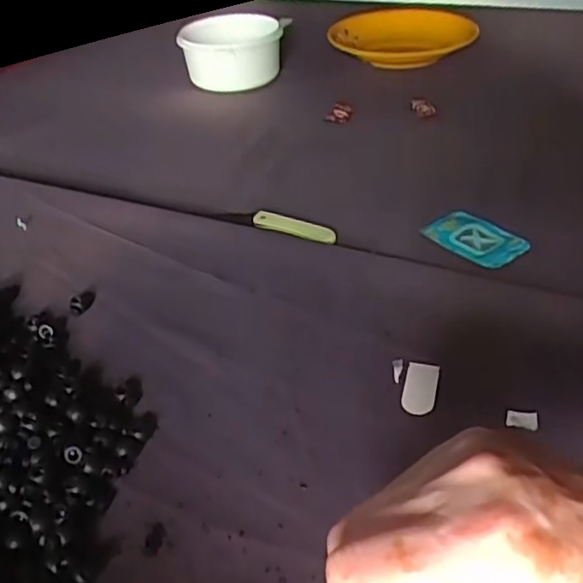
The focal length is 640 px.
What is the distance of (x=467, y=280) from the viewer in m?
0.570

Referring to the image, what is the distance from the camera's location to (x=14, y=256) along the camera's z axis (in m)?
0.631

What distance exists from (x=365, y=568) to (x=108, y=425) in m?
0.308

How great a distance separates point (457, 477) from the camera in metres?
0.188

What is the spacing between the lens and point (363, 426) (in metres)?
0.450

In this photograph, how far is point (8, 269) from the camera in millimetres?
624

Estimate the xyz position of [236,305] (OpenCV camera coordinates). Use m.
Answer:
(-0.048, 0.012, 0.551)

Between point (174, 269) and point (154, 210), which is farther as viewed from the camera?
point (154, 210)

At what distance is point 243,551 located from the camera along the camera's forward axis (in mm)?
378

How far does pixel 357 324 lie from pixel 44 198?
0.379 meters

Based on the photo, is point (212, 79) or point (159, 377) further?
point (212, 79)

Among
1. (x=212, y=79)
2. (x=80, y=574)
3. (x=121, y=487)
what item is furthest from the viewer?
(x=212, y=79)

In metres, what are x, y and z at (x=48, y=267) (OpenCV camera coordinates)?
(-0.230, -0.022, 0.606)

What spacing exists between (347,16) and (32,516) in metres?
0.885

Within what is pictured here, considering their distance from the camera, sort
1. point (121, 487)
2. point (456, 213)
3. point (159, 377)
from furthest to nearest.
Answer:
point (456, 213) > point (159, 377) > point (121, 487)

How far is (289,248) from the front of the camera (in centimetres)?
62.9

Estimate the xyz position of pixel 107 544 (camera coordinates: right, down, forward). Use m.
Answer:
(-0.111, 0.152, 0.384)

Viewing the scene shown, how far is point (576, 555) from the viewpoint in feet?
0.567

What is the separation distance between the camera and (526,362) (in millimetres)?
555

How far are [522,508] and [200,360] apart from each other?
1.159ft

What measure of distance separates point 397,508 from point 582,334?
411 mm

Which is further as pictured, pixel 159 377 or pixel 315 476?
pixel 159 377

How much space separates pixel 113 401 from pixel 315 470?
156 millimetres
